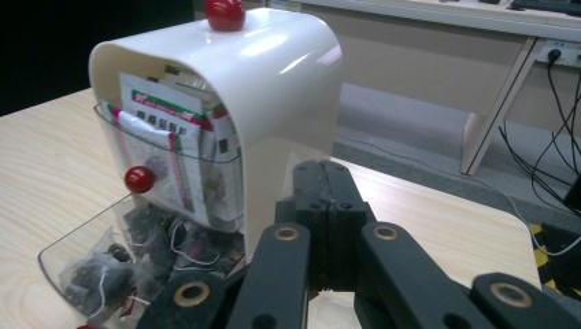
The red knob measures 0.018m across.
The real-world distance between the white round-topped dispenser @ column 281, row 88 and the red knob @ column 140, row 180 is approximately 0.103m.
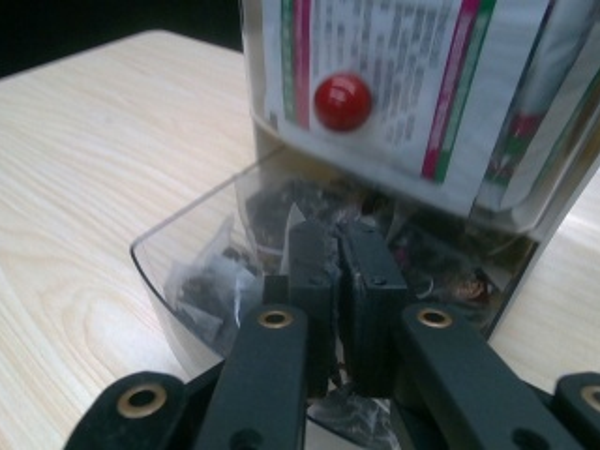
The real-world distance between the tea sachets @ column 218, row 282 and the red knob @ column 344, row 102 is approximately 0.081m.
